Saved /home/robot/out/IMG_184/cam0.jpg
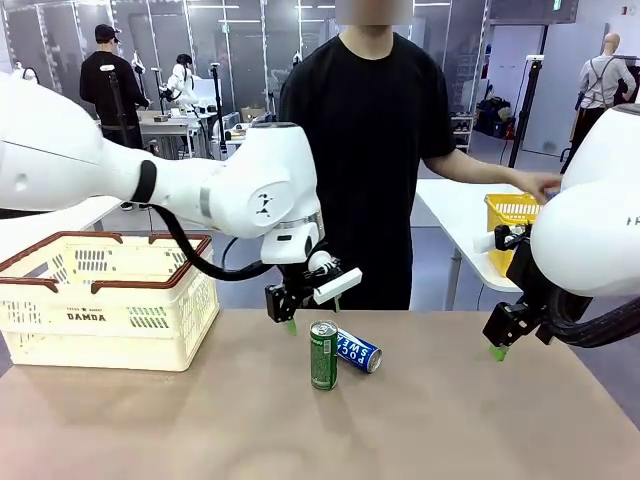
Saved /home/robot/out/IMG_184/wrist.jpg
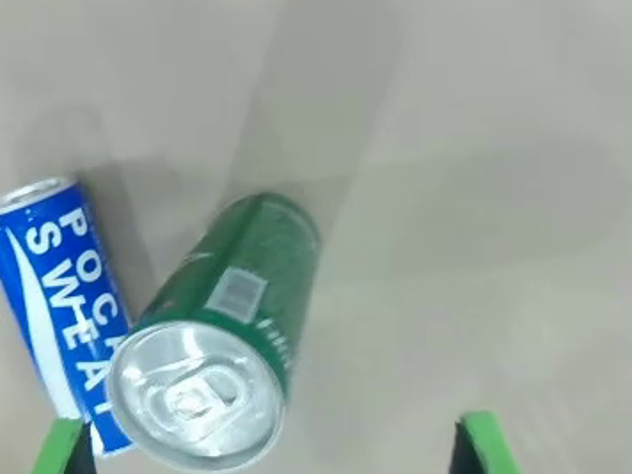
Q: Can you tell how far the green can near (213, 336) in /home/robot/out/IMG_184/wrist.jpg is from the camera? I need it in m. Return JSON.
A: {"estimate_m": 0.167}
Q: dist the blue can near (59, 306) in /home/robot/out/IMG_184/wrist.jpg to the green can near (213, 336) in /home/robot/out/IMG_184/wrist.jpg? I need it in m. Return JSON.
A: {"estimate_m": 0.131}
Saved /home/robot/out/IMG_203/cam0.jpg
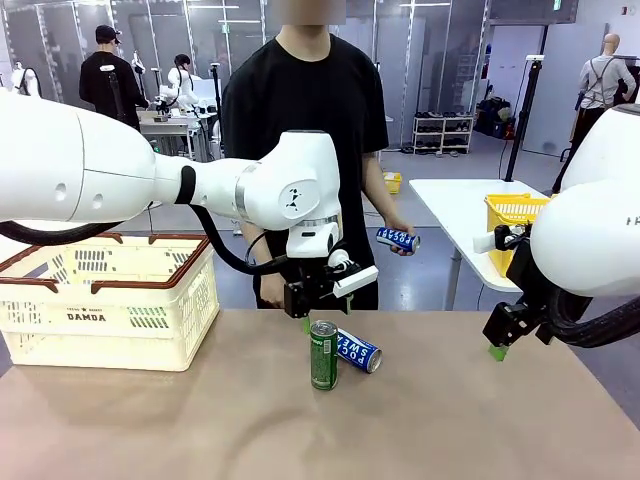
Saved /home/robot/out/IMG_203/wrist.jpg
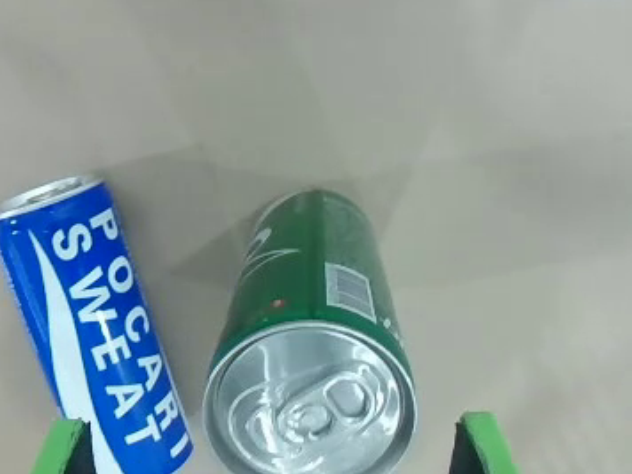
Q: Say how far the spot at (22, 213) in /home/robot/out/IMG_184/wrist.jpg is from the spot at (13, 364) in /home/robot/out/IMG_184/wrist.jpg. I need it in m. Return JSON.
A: {"estimate_m": 0.122}
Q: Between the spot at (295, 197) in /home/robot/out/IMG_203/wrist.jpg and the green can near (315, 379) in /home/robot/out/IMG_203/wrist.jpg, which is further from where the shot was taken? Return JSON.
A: {"estimate": "spot at (295, 197) in /home/robot/out/IMG_203/wrist.jpg"}
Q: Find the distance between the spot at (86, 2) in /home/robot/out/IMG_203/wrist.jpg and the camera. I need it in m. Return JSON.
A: {"estimate_m": 0.239}
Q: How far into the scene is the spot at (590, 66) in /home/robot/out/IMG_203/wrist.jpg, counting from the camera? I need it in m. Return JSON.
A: {"estimate_m": 0.248}
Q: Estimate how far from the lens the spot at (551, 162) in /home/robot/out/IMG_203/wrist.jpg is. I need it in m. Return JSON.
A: {"estimate_m": 0.260}
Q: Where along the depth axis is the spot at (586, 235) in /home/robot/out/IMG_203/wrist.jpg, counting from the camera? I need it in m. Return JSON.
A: {"estimate_m": 0.270}
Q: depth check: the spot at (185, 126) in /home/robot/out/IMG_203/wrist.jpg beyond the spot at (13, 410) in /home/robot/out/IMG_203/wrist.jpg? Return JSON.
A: {"estimate": false}
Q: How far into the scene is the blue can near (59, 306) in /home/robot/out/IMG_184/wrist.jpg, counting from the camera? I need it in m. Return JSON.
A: {"estimate_m": 0.266}
